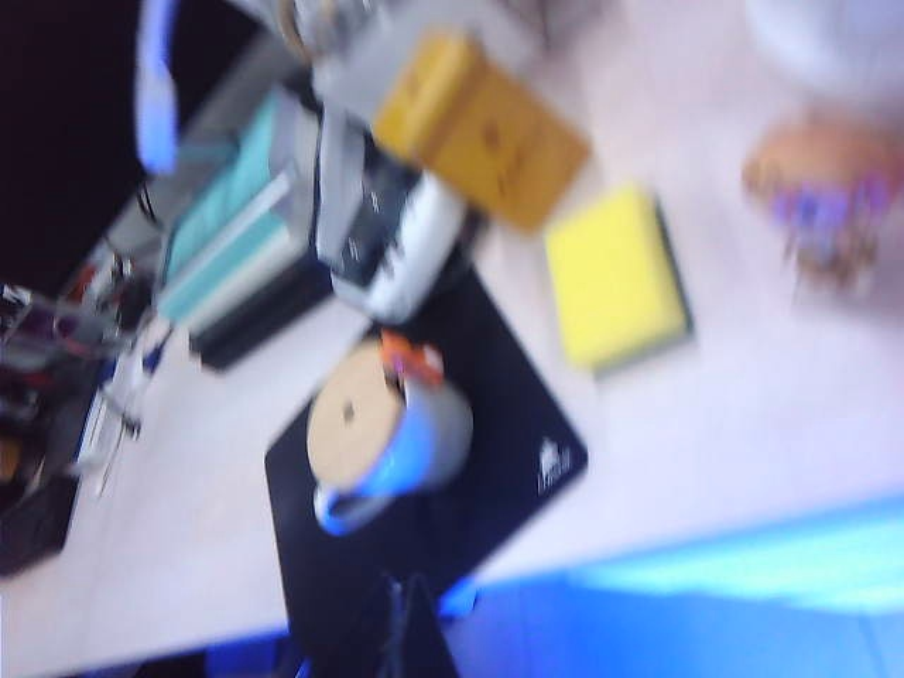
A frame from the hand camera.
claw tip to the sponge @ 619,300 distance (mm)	295
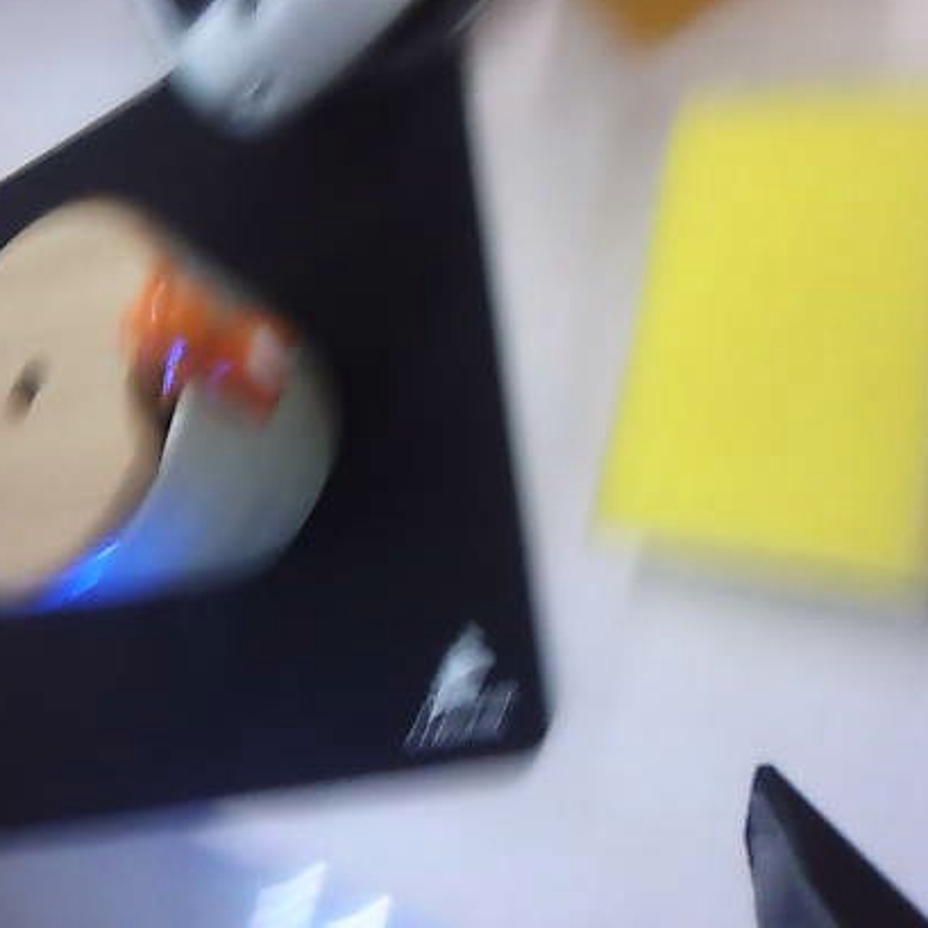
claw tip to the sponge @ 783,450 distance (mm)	142
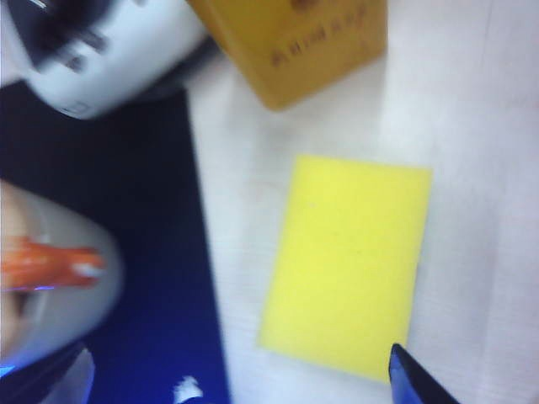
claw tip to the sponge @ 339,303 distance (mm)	91
